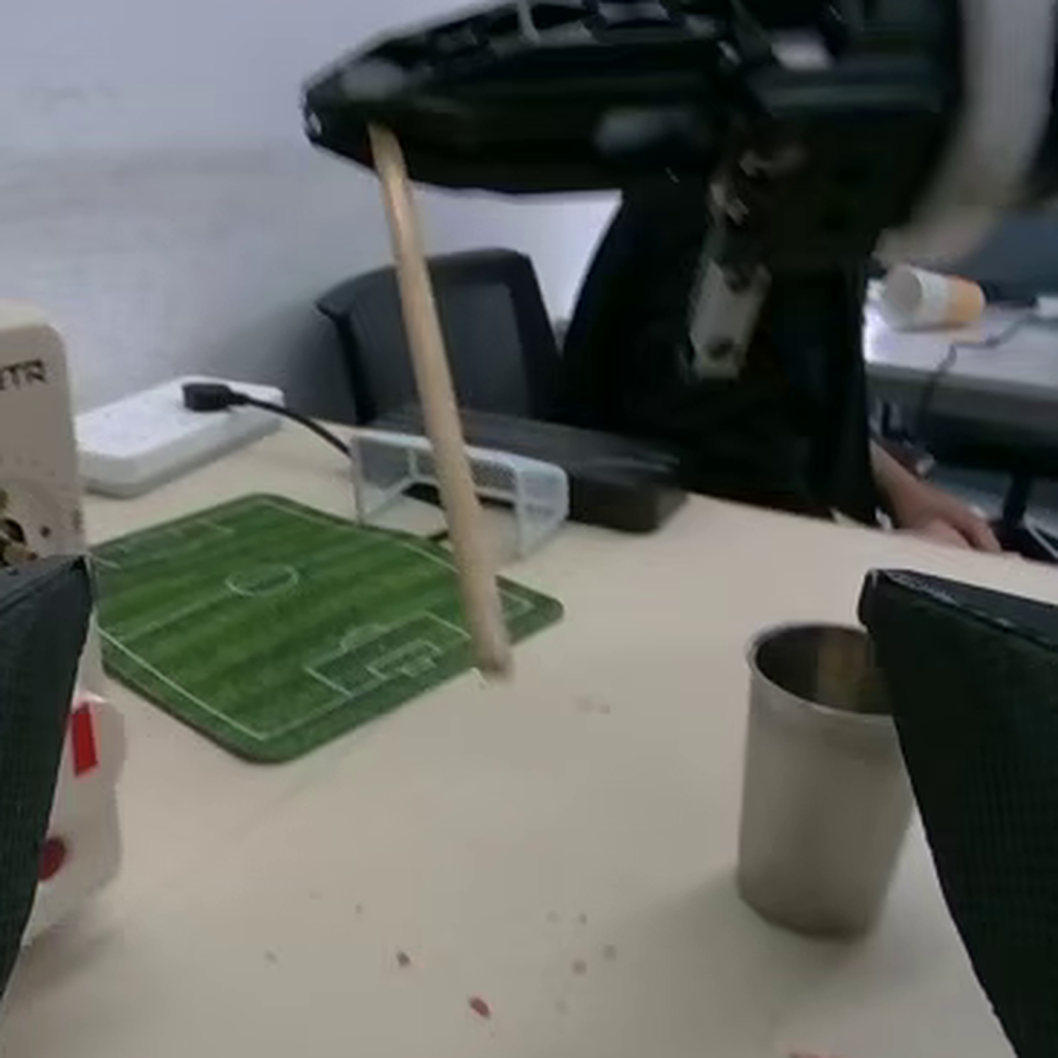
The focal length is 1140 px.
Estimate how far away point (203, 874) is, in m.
0.371
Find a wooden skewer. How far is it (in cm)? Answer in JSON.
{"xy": [406, 224], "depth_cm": 20.7}
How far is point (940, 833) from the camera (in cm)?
8.9
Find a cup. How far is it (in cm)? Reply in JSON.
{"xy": [828, 802], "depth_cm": 32.9}
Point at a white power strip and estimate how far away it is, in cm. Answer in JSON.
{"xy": [143, 440], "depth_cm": 74.0}
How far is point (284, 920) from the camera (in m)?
0.350
